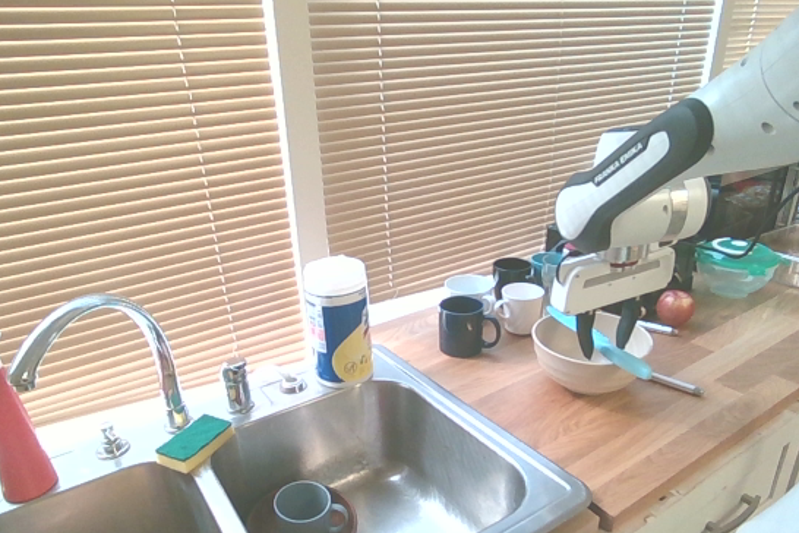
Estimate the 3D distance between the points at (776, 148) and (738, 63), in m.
0.081
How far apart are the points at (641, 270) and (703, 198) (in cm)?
19.5
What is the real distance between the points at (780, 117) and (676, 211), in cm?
21.5
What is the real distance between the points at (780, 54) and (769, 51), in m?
0.016
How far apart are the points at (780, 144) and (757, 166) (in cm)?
3.7
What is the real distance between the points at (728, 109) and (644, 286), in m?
0.409
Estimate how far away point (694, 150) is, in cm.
51.9
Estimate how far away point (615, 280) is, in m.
0.841
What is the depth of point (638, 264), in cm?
84.8
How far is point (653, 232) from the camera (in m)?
0.684
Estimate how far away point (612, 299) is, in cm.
85.3
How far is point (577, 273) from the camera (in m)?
0.809
